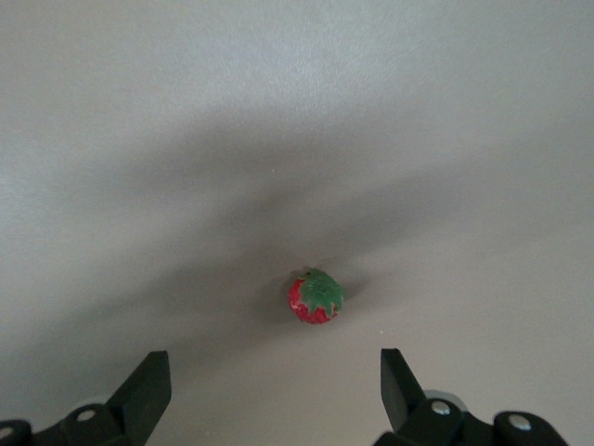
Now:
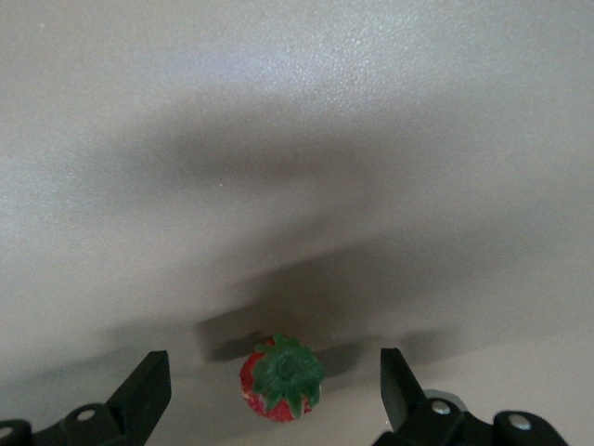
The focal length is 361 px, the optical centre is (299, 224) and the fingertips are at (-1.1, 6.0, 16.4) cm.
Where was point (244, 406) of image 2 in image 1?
[289, 315]
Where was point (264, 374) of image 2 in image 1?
[307, 291]
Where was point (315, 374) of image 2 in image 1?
[338, 291]
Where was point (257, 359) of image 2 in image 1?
[301, 282]
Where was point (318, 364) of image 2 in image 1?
[339, 285]
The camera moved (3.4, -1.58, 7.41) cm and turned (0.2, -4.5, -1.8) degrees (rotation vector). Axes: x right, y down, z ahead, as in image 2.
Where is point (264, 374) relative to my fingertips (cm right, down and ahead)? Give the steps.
Match in image 1: (307, 291)
Lens distortion: small
Corrected for the turn = (307, 291) rotated by (-0.2, 4.5, 1.8) degrees = (333, 293)
Parallax in y = 293 - 374 = -81 px
Pixels from centre = 293 - 224 = 69 px
Depth = (focal length × move down - pixels from centre × move ahead) / parallax = (361 × (-1.58) - 69 × 7.41) / (-81) = (-570.38 - 511.29) / (-81) = -1081.67 / (-81) = 13.4 cm
Right of the camera = (x - centre x) × depth / focal length = (264 - 299) × 13.4 / 361 = -1.3 cm
Down from the camera = (y - centre y) × depth / focal length = (374 - 224) × 13.4 / 361 = 5.6 cm
From the fingertips = (right, down, depth) - fingertips = (-1.3, 5.6, 13.4) - (-1.1, 6.0, 16.4) = (-0.2, -0.4, -3.0) cm
Is that point where the fingertips would close? maybe
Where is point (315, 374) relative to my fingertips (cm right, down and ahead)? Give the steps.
Match in image 1: (338, 291)
Lens distortion: small
Corrected for the turn = (338, 291) rotated by (-0.2, 4.5, 1.8) degrees = (365, 295)
Parallax in y = 295 - 374 = -79 px
Pixels from centre = 295 - 224 = 71 px
Depth = (focal length × move down - pixels from centre × move ahead) / parallax = (361 × (-1.58) - 71 × 7.41) / (-79) = (-570.38 - 526.11) / (-79) = -1096.49 / (-79) = 13.9 cm
Right of the camera = (x - centre x) × depth / focal length = (315 - 299) × 13.9 / 361 = 0.6 cm
Down from the camera = (y - centre y) × depth / focal length = (374 - 224) × 13.9 / 361 = 5.8 cm
From the fingertips = (right, down, depth) - fingertips = (0.6, 5.8, 13.9) - (-1.1, 6.0, 16.4) = (1.7, -0.2, -2.5) cm
Is that point where the fingertips would close? yes
